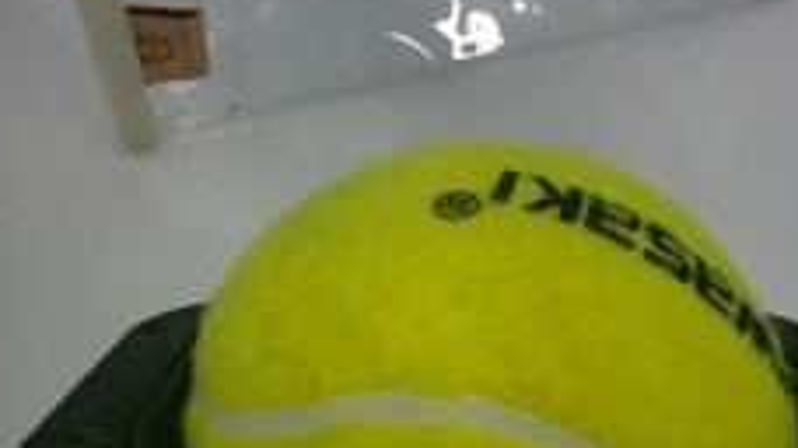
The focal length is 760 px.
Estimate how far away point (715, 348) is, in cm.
6.6
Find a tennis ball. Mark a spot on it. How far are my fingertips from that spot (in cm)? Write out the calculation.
Where the fingertips would meet: pixel (464, 355), depth ≈ 11.2 cm
Tennis ball: pixel (491, 421), depth ≈ 6.1 cm
Forward = object depth − fingertip depth = 6.1 − 11.2 = -5.1 cm
Right of the fingertips ≈ -0.2 cm
Down from the fingertips ≈ 0.2 cm
Distance = √(forward² + right² + down²) = √((-5.1)² + (-0.2)² + 0.2²) = 5.1 cm
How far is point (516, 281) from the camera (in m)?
0.065
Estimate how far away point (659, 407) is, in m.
0.062
